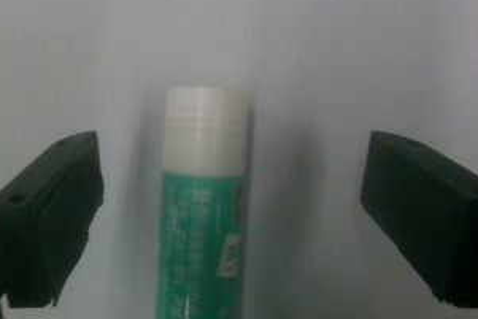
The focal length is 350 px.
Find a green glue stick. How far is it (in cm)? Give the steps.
Pixel: (207, 110)
Edge pixels: (162, 202), (241, 205)
Span in pixels = √((241 - 162)² + (205 - 202)²) = 79 px
Real span ≈ 2.4 cm
Distance from the camera = focal length × real span / span in pixels = 350 × 2.4 / 79 = 10.6 cm
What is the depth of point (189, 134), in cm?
10.2
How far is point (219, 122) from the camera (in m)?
0.10
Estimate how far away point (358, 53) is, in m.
0.12
